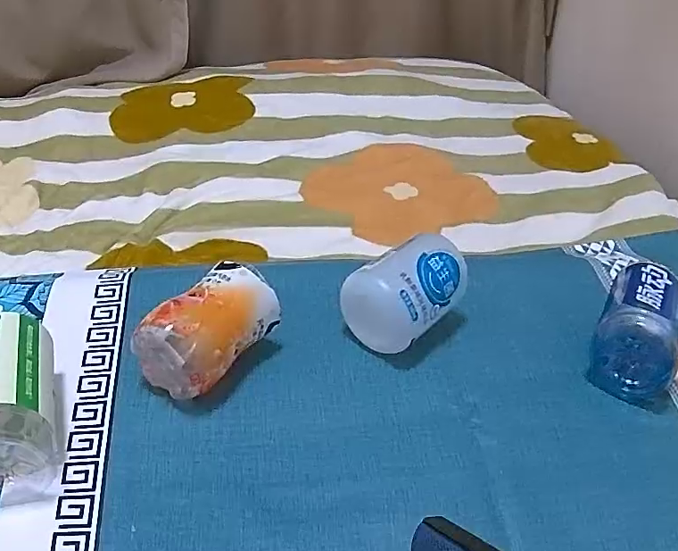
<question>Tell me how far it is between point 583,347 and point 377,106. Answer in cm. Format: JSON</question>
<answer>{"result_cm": 84}</answer>
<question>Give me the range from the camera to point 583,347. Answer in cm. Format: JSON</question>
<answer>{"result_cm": 48}</answer>
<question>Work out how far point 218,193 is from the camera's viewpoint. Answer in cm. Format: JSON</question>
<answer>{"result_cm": 98}</answer>
